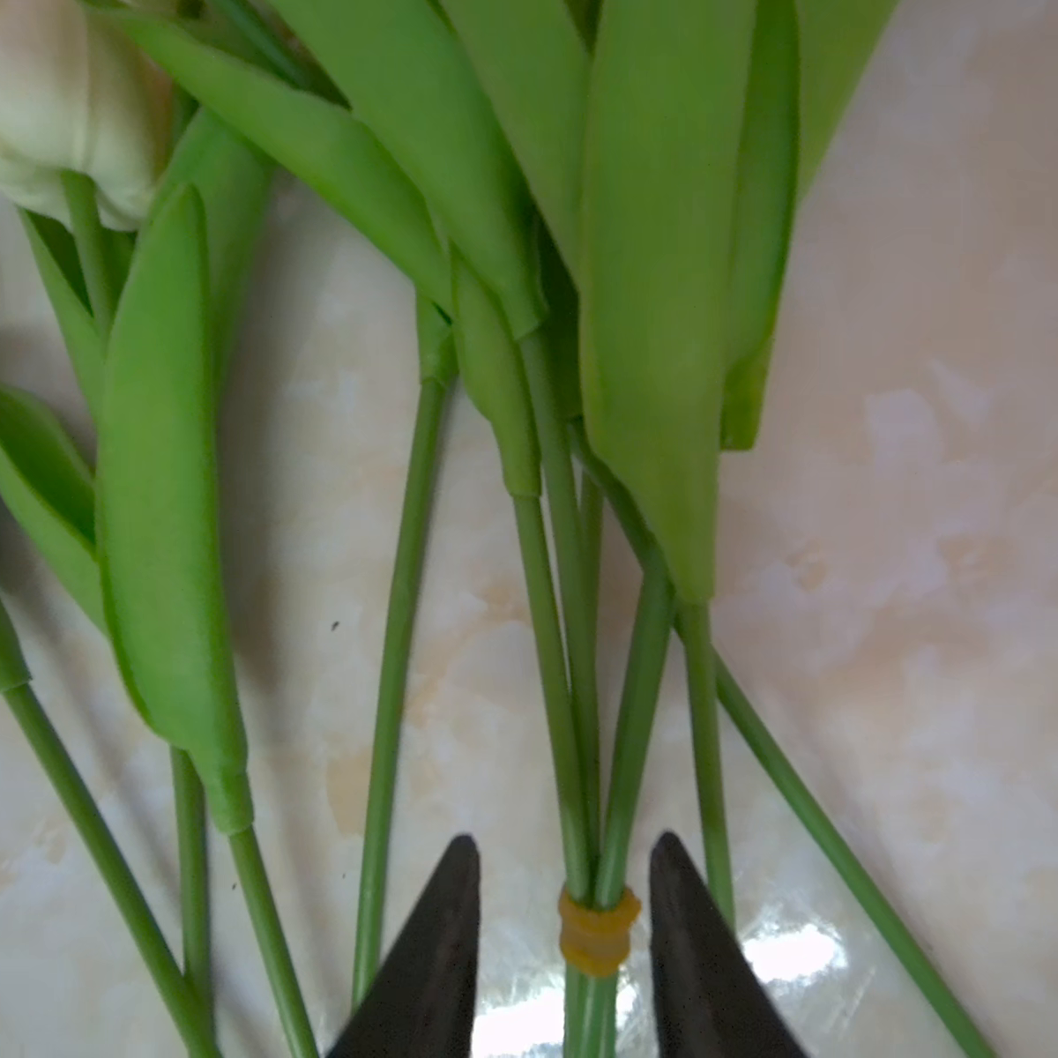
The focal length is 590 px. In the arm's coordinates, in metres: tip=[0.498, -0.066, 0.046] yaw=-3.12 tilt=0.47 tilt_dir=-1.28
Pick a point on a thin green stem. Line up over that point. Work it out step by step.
Thin green stem: pixel (433, 394)
Where the gripper would land: (562, 834)
Error right in the picture ≈ -0.026 m
Error up in the picture ≈ 0.076 m
Picture right, in the arm's axes = (cos(yaw), sin(yaw)) = (cos(-3.12), sin(-3.12)) = (-1.000, -0.022)
Picture up, in the arm's axes = (-sin(yaw), cos(yaw)) = (0.022, -1.000)
Move = error right × picture right + error up × picture up = -0.026 × (-1.000, -0.022) + 0.076 × (0.022, -1.000) = (0.028, -0.075) m
New position = tip + move = (0.498, -0.066) + (0.028, -0.075) = (0.526, -0.141) m
Length of the move = √(0.028² + (-0.075)²) = 0.080 m
Lined up to begin with (within 0.02 m)? 0.080 ≥ 0.02, so no
